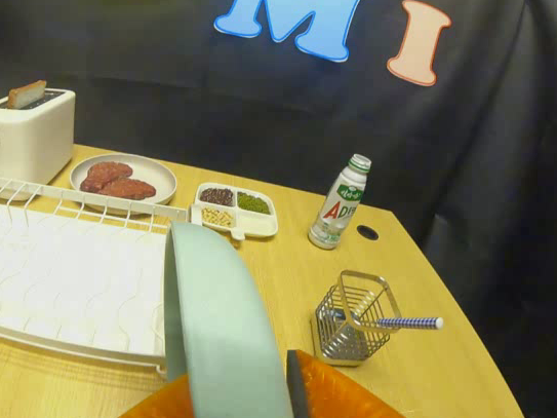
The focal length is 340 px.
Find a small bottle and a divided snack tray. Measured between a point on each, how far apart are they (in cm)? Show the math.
Small bottle: at (341, 202), depth: about 56.5 cm
Divided snack tray: at (236, 210), depth: about 62.6 cm
Gap in the image plane: about 18.4 cm
Depth gap = 62.6 - 56.5 = 6.1 cm
Straight-line distance = sqrt(gap in the image plane^2 + depth gap^2) = sqrt(18.4^2 + 6.1^2) = 19.4 cm
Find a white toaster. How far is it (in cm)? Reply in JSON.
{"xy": [24, 136], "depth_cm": 38.3}
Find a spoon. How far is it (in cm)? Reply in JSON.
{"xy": [407, 321], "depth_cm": 32.0}
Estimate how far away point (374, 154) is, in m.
0.931
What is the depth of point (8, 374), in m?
0.229
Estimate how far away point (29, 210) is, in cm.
43.9
